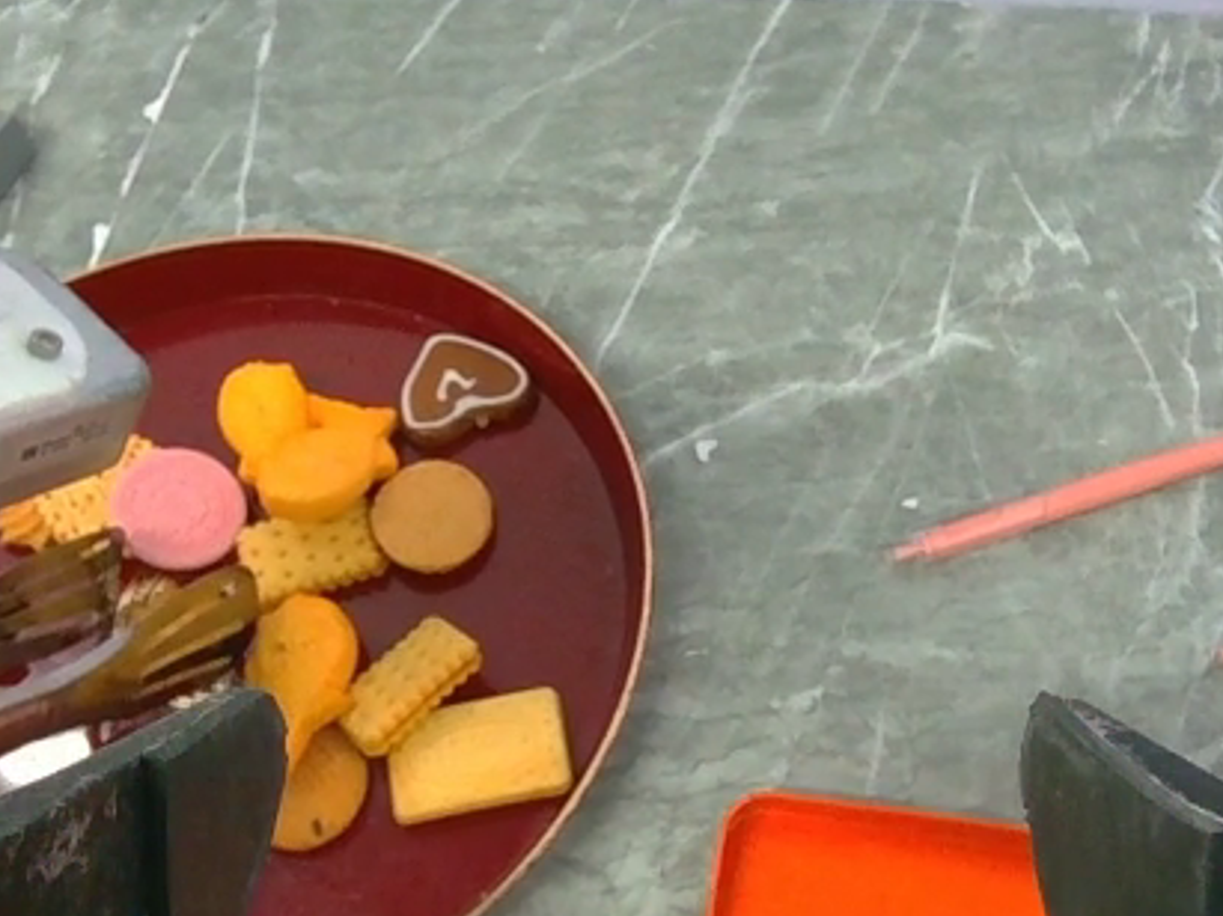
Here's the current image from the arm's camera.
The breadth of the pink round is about 44 millimeters.
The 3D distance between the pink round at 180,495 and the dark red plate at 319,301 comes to 102 millimeters.
